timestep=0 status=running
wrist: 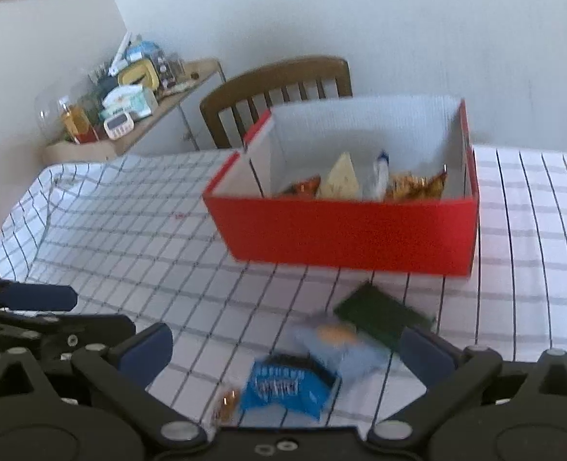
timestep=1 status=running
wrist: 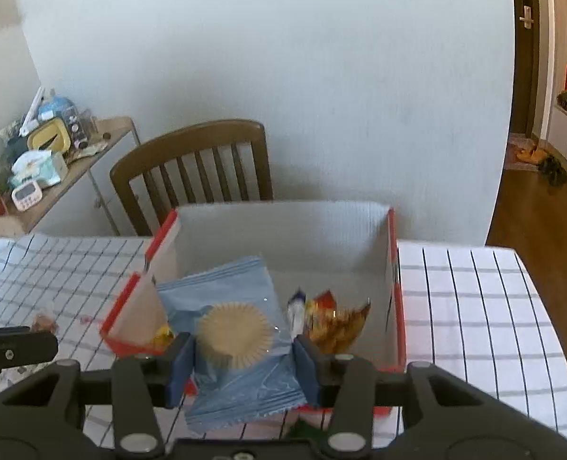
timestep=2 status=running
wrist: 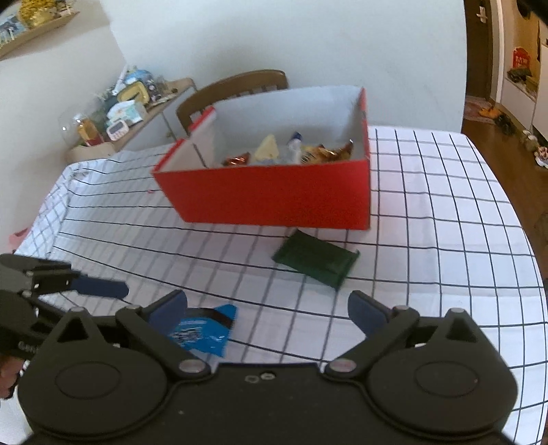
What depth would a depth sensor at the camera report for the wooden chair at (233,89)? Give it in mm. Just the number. 891
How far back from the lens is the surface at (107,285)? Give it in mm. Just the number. 195
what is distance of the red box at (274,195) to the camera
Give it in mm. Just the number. 286
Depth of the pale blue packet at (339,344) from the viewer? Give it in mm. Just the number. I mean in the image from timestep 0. 290
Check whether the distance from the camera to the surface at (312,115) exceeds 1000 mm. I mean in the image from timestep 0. nope
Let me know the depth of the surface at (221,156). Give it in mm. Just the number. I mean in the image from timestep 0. 681
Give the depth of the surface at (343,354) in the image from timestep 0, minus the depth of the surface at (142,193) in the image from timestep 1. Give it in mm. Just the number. -706
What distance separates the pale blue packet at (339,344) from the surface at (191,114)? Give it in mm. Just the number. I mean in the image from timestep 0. 976
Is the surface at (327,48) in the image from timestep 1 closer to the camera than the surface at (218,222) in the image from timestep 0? nope
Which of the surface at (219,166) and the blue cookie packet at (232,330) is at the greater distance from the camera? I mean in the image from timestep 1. surface at (219,166)
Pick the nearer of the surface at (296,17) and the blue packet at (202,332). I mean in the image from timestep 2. blue packet at (202,332)
